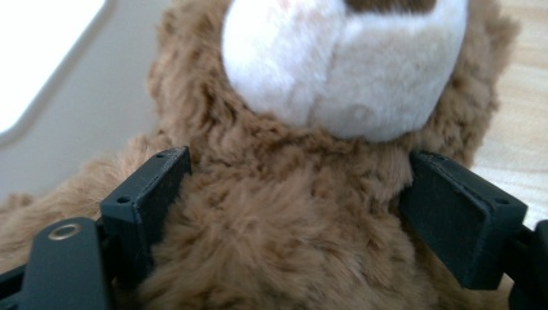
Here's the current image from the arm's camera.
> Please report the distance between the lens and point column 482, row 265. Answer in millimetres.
about 66 millimetres
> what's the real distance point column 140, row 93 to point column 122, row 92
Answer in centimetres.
about 0.9 centimetres
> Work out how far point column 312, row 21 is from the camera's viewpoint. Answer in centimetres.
about 6.7 centimetres
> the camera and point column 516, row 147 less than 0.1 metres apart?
no
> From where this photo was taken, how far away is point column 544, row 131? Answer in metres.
about 0.148 metres
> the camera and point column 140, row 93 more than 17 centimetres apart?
no
